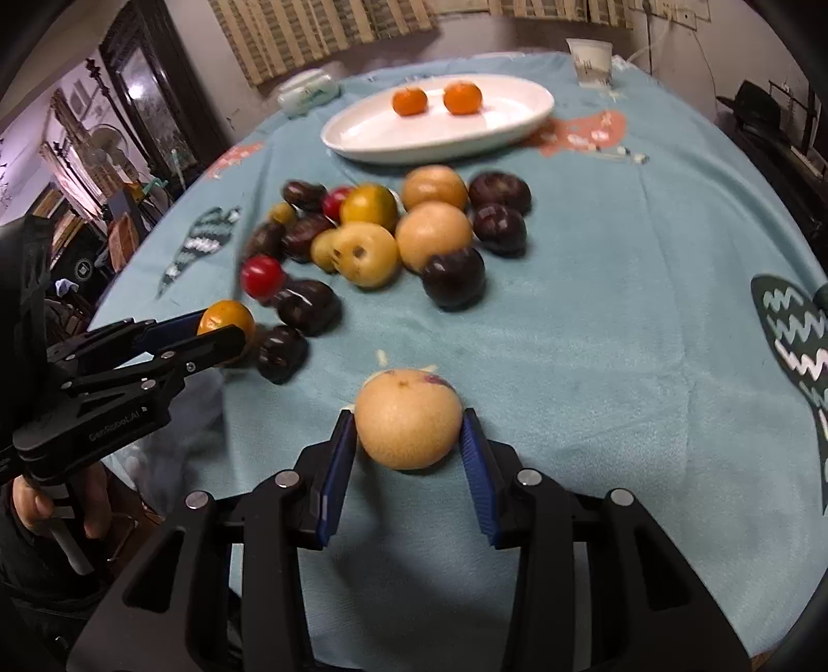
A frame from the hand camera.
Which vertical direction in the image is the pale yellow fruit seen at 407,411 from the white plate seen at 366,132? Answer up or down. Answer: Down
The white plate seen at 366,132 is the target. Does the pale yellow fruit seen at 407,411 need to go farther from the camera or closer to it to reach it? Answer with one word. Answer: Farther
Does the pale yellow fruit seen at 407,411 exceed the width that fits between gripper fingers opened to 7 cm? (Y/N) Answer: N
